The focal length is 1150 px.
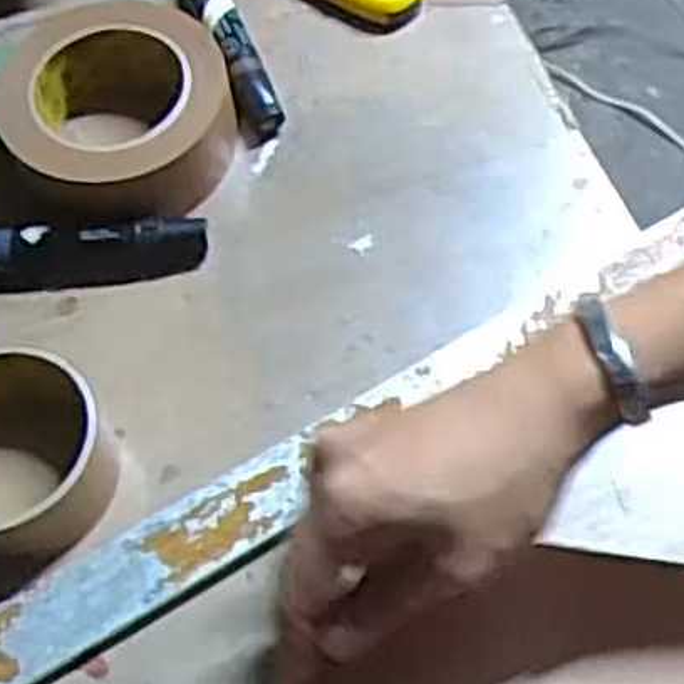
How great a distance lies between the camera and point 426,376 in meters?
0.556

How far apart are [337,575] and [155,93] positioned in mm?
349

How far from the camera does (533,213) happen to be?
1.959ft

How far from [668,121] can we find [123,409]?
45.58 inches

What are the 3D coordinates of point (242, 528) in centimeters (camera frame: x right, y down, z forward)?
(-4.2, 8.0, 52.6)

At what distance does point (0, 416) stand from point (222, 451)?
104 mm

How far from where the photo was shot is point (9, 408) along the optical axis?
565mm

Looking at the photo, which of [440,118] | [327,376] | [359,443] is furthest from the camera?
[440,118]

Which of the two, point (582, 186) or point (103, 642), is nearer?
point (103, 642)

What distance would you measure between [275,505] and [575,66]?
46.93 inches

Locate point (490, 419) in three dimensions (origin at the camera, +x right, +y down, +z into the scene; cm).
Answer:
(5.1, 2.6, 39.8)

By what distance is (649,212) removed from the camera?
4.838 feet

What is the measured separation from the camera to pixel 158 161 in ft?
1.869

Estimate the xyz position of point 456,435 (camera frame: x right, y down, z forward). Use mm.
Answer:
(40, 31, 400)

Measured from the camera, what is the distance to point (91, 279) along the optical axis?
592 mm

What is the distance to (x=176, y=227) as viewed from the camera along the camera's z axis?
0.588 meters

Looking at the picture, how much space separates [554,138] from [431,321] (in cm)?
13.1

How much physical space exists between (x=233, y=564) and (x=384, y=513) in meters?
0.144

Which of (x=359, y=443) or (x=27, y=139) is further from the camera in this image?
(x=27, y=139)

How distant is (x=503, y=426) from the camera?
0.395 m

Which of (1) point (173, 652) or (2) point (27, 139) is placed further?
(2) point (27, 139)

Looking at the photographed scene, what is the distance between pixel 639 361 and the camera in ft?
1.255

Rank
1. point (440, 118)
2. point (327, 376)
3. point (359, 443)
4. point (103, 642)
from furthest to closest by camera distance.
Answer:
point (440, 118), point (327, 376), point (103, 642), point (359, 443)
